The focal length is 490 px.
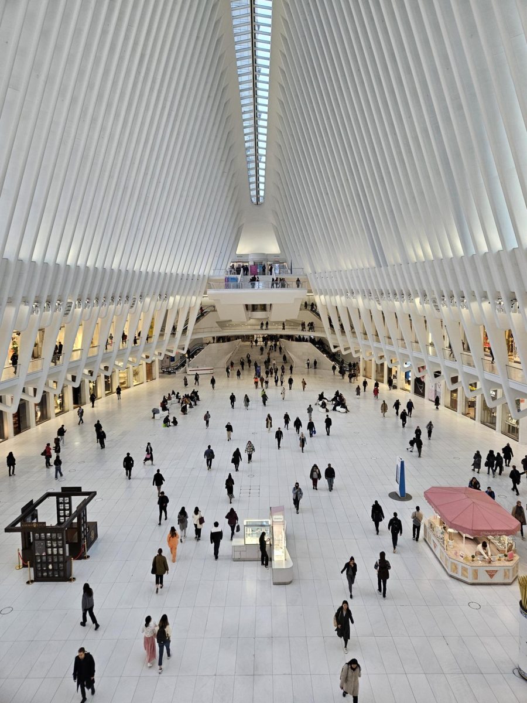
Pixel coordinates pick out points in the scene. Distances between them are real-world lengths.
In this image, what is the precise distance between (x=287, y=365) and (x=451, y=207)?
107 feet

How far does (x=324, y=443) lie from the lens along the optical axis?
65.9 feet

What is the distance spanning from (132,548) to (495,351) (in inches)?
440

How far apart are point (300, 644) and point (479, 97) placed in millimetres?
11383

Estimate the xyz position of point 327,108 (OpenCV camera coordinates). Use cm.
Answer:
(289, -1105, 2220)

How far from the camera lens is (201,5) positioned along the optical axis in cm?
1992

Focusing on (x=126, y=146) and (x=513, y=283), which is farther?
(x=126, y=146)

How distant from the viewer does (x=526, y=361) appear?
12430mm

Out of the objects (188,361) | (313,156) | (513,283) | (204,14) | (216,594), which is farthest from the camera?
(188,361)

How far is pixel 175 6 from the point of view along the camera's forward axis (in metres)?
17.4

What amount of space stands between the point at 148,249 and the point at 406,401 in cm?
1659

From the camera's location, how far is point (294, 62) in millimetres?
24656

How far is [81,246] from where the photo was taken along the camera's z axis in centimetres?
1692

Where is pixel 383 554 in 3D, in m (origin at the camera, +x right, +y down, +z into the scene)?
(2.23, 3.77, 9.05)

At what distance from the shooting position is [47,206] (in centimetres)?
1430

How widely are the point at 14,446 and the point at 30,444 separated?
22.6 inches

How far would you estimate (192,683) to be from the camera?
7285mm

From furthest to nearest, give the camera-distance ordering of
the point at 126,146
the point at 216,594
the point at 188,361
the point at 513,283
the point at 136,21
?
the point at 188,361
the point at 126,146
the point at 136,21
the point at 513,283
the point at 216,594

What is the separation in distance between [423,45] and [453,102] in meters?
1.83

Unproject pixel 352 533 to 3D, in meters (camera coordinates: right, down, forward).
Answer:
(2.20, 4.50, 12.07)

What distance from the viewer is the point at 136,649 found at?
26.3 feet

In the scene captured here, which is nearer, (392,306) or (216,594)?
(216,594)

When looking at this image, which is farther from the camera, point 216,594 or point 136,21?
point 136,21
